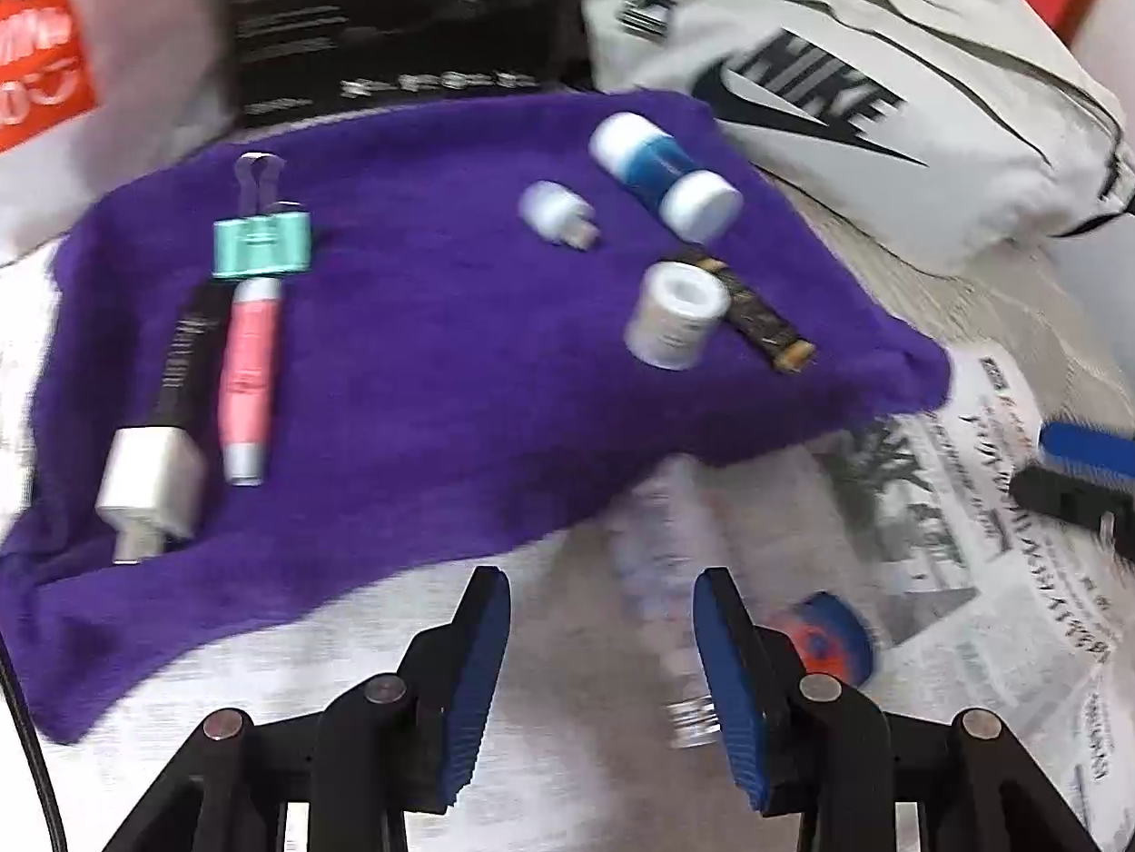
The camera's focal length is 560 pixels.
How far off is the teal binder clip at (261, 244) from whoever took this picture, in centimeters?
19.2 cm
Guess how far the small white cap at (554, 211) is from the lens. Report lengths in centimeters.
22.6 cm
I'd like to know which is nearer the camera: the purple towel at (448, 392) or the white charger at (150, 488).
the white charger
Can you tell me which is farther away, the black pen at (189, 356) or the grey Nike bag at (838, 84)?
the grey Nike bag
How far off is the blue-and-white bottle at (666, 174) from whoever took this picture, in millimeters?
242 mm
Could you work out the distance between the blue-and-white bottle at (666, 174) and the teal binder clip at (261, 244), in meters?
0.185 m
